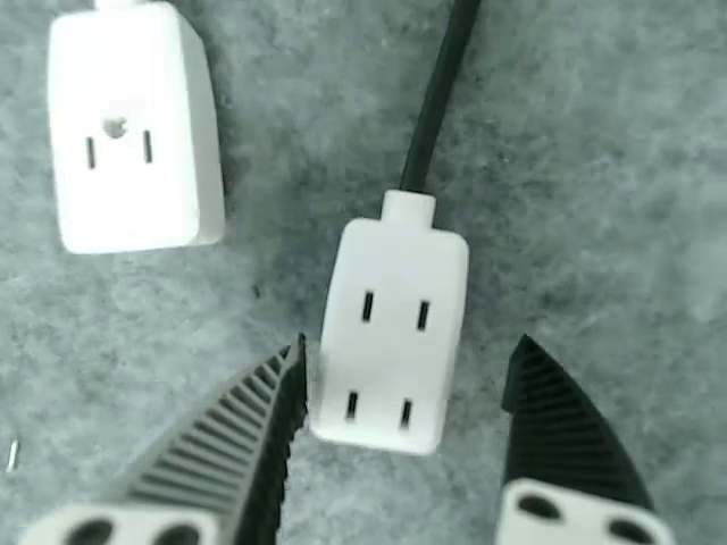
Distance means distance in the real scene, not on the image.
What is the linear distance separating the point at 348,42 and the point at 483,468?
112 mm

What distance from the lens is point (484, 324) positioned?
12.9cm

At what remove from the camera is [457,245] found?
109 millimetres

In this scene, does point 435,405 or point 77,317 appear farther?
point 77,317

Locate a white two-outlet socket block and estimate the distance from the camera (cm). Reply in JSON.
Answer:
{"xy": [392, 342], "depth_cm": 10.9}

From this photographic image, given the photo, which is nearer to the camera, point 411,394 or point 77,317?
point 411,394

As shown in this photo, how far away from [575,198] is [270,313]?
0.261ft

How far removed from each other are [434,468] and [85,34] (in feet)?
0.425

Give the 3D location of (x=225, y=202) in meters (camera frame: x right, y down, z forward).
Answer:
(-0.034, -0.018, 0.126)

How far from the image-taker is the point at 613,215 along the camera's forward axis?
4.82 inches

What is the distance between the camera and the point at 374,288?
0.355 feet

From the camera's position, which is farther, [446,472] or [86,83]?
[446,472]

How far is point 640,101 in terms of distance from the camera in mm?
118

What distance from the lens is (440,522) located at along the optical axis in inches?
5.51

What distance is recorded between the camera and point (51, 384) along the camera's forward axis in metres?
0.138

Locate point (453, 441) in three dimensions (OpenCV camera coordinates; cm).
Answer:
(2.4, 4.4, 13.5)

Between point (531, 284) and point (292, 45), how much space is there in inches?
3.16

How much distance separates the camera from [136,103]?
103 mm
